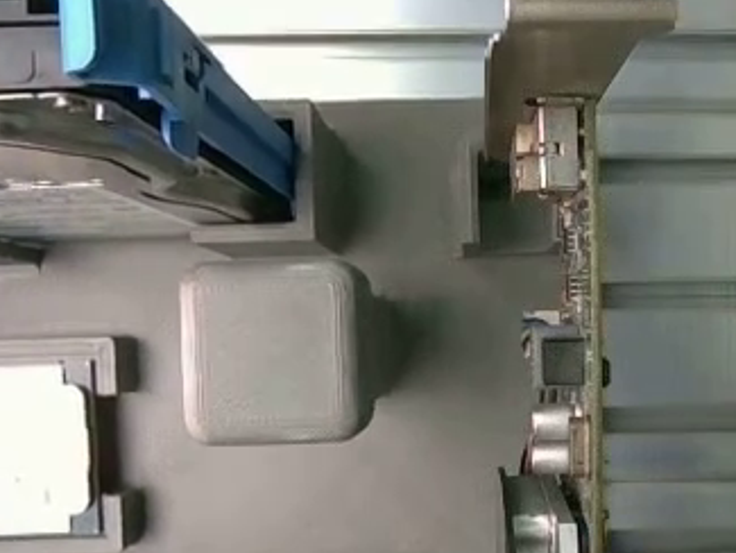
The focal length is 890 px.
- Please determine how far apart the holder tray near x=413, y=474 and point x=610, y=279 are. A rough figure will do. Tell me briefly.
- About 88 millimetres apart.
- Let me know the depth of the holder tray near x=413, y=474. A rough figure will do. Tell me briefly.
- Looks like 277 millimetres.
- Say the depth of point x=277, y=184. A rough figure will do. Tell me briefly.
- Roughly 233 millimetres from the viewpoint.
- Which is further into the scene, point x=610, y=279 or the gpu near x=565, y=338? Tell me briefly.
- Looks like point x=610, y=279.
- Determine whether point x=46, y=44 is located at a distance greater than 65 millimetres from the camera.
- yes
- Is point x=46, y=186 located more distant from the camera compared to point x=642, y=386?
- no
- What's the camera depth reading for point x=41, y=402? A rough figure will do. Tell me briefly.
- About 276 millimetres from the camera.
